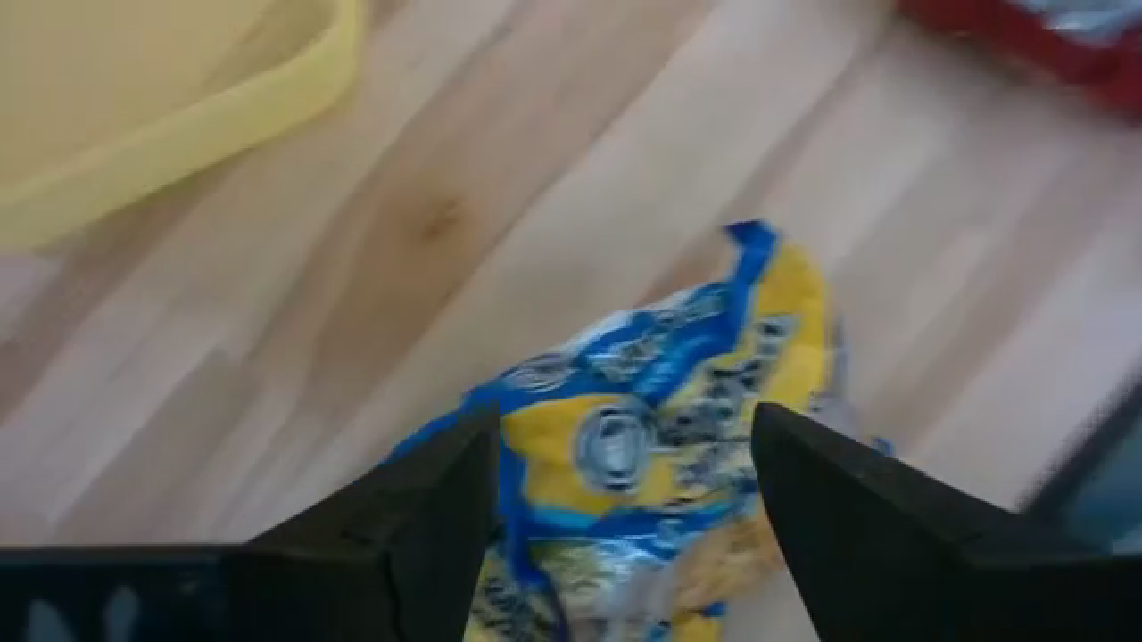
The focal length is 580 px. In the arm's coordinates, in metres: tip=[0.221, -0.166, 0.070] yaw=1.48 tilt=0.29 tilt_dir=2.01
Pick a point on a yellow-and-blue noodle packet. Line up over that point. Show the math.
Yellow-and-blue noodle packet: at (670, 428)
Where the gripper would land: (600, 395)
Error right in the picture ~ 0.016 m
Error up in the picture ~ -0.009 m
Picture right, in the arm's axes = (cos(yaw), sin(yaw)) = (cos(1.48), sin(1.48)) = (0.091, 0.996)
Picture up, in the arm's axes = (-sin(yaw), cos(yaw)) = (-0.996, 0.091)
Move = error right * picture right + error up * picture up = 0.016 * (0.091, 0.996) + (-0.009) * (-0.996, 0.091) = (0.010, 0.015) m
New position = tip + move = (0.221, -0.166) + (0.010, 0.015) = (0.231, -0.151) m
Distance to move = sqrt(0.010**2 + 0.015**2) = 0.018 m
Lined up to begin with (within 0.02 m)? 0.018 < 0.02, so yes
